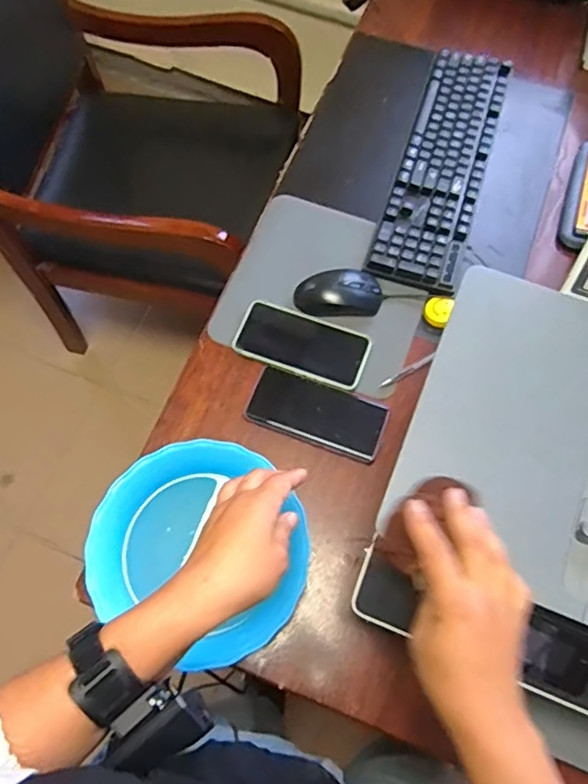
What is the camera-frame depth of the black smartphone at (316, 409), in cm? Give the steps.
Edge pixels: (254, 391), (380, 437)
Physical size parallel to the image plane ~ 16.3 cm
Apparent size = sqrt((380 - 254)**2 + (437 - 391)**2) = 134 px
Focal length ~ 590 px
Distance = focal length * physical size / apparent size = 590 * 16.3 / 134 = 71.8 cm
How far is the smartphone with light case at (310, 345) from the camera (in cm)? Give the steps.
Edge pixels: (240, 325), (364, 368)
Physical size parallel to the image plane ~ 16.6 cm
Apparent size = sqrt((364 - 240)**2 + (368 - 325)**2) = 131 px
Distance = focal length * physical size / apparent size = 590 * 16.6 / 131 = 74.8 cm
